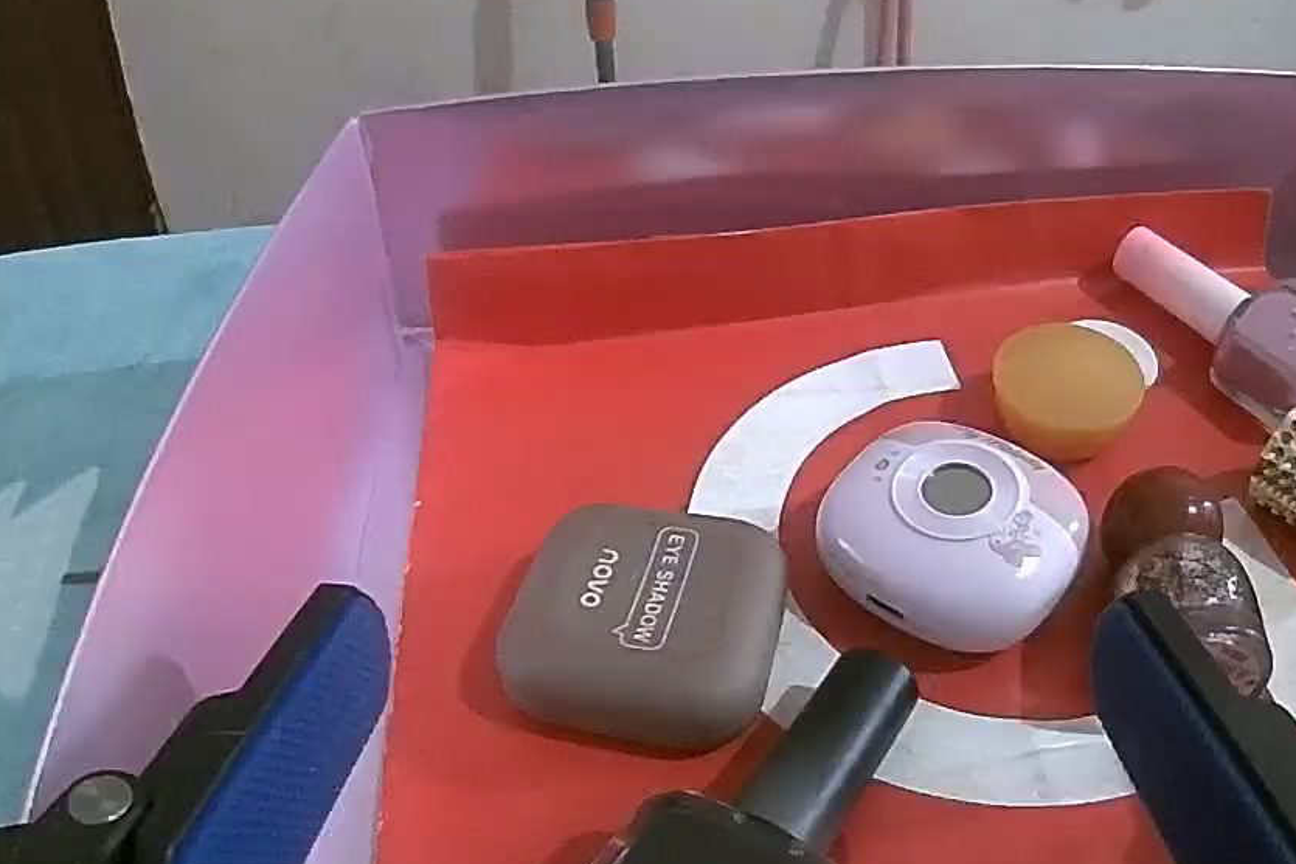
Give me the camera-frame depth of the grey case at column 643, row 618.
16.2 cm.
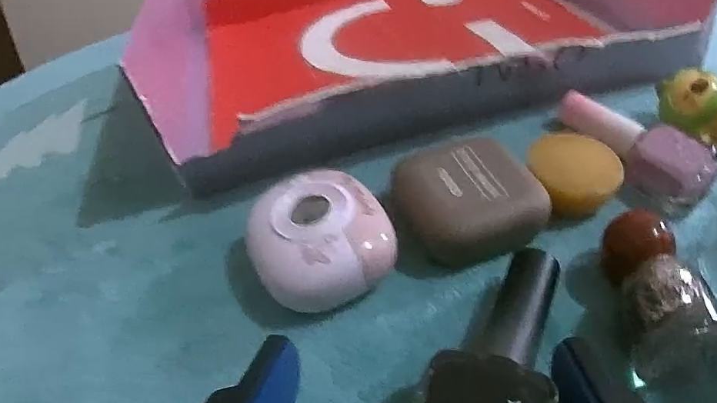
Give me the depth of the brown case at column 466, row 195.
15.7 cm.
